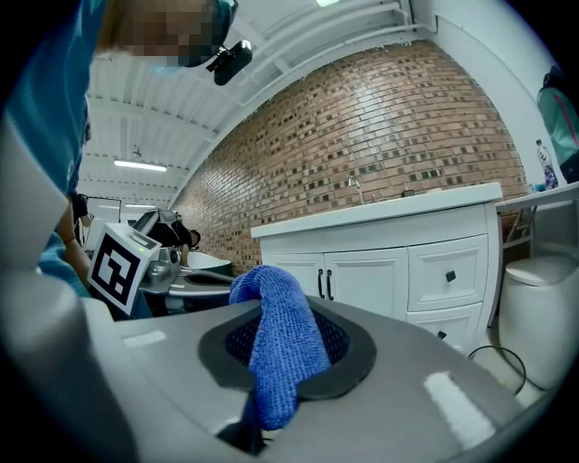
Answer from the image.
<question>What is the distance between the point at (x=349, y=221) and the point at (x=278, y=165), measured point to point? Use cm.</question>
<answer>105.6 centimeters.</answer>
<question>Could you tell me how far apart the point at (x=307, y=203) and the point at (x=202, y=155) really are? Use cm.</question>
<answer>290.1 centimeters.</answer>
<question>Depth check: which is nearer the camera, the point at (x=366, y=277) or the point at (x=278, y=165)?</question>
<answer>The point at (x=366, y=277).</answer>
